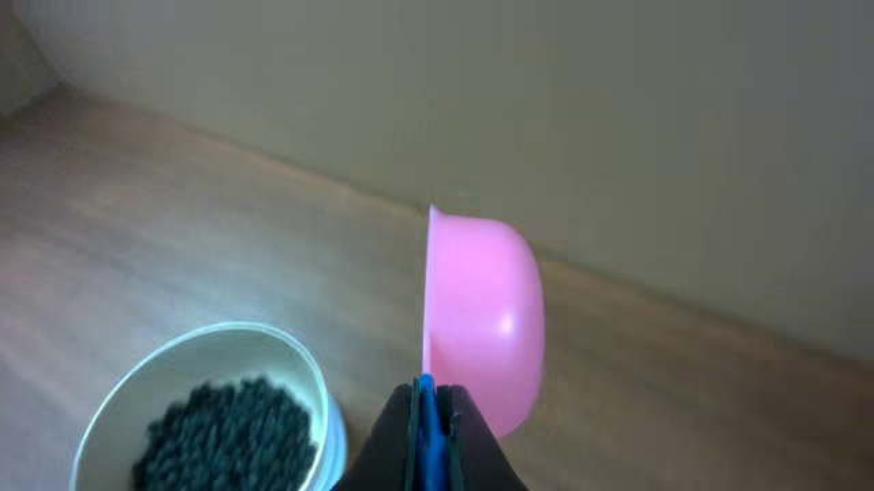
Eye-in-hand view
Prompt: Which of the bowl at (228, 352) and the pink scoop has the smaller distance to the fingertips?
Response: the pink scoop

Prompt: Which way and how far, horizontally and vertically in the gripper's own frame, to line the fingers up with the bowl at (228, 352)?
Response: 0.172 m left / 0.164 m down

